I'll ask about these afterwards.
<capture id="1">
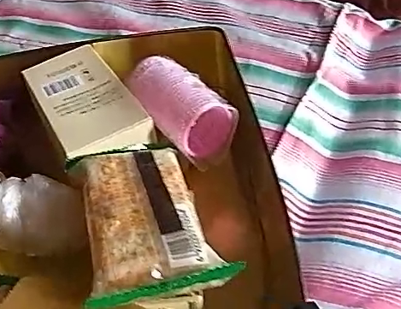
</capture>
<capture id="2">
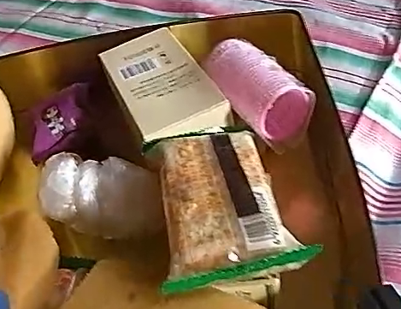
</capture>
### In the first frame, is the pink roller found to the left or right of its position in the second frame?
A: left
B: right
A

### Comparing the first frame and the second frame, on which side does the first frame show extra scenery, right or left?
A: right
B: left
A

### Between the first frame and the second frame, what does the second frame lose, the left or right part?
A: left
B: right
B

